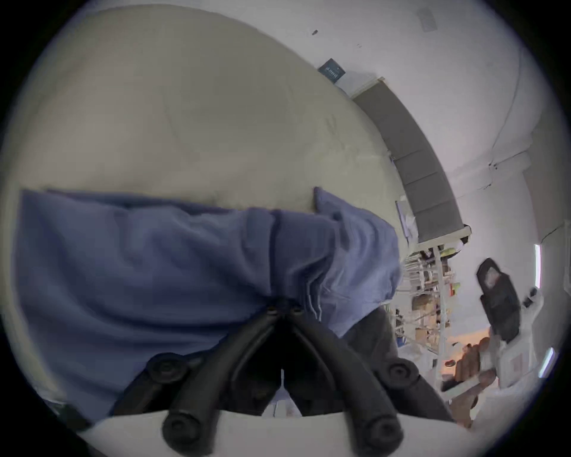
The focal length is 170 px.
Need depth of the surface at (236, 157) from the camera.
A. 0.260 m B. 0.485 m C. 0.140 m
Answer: C
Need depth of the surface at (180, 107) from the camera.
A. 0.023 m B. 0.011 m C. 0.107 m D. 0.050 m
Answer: C
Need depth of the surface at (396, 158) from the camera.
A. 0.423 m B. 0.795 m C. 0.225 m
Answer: B
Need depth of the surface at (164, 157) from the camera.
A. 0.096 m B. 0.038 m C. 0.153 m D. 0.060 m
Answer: A
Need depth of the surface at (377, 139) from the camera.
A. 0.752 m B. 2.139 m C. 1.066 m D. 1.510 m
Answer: A
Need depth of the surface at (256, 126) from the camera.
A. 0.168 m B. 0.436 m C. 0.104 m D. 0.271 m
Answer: A
